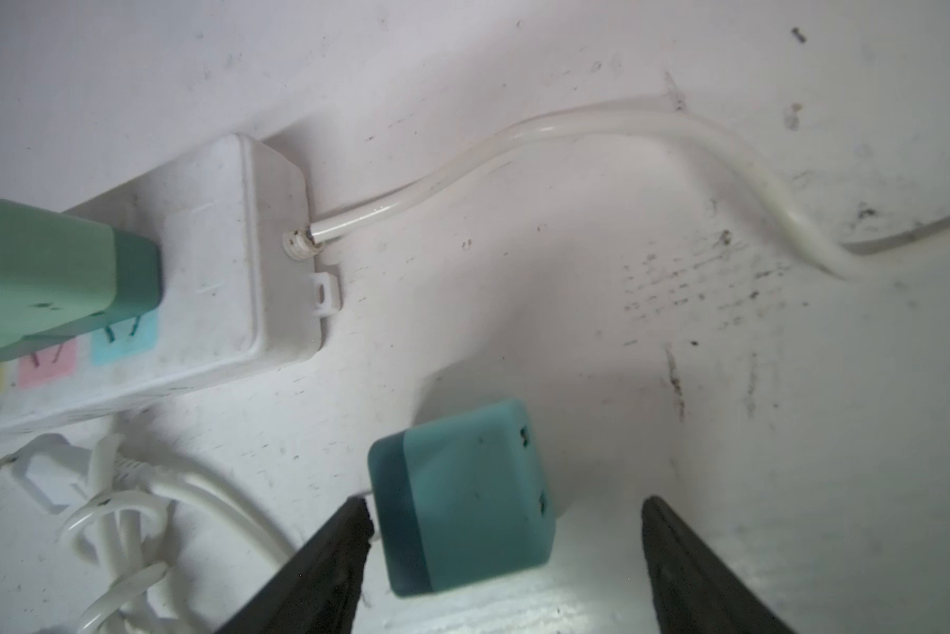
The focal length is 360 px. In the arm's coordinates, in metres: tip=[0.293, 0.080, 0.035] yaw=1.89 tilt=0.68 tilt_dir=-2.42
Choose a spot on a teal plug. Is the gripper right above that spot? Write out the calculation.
Teal plug: pixel (465, 495)
Where the gripper would land: (503, 511)
Error right in the image ≈ -0.010 m
Error up in the image ≈ 0.003 m
Image right, in the arm's axes = (cos(yaw), sin(yaw)) = (cos(1.89), sin(1.89)) = (-0.314, 0.949)
Image up, in the arm's axes = (-sin(yaw), cos(yaw)) = (-0.949, -0.314)
Move = error right × image right + error up × image up = -0.010 × (-0.314, 0.949) + 0.003 × (-0.949, -0.314) = (0.000, -0.010) m
New position = tip + move = (0.293, 0.080) + (0.000, -0.010) = (0.293, 0.070) m
Distance to move = √(0.000² + (-0.010)²) = 0.010 m
Lined up (within 0.02 m)? 0.010 < 0.02, so yes
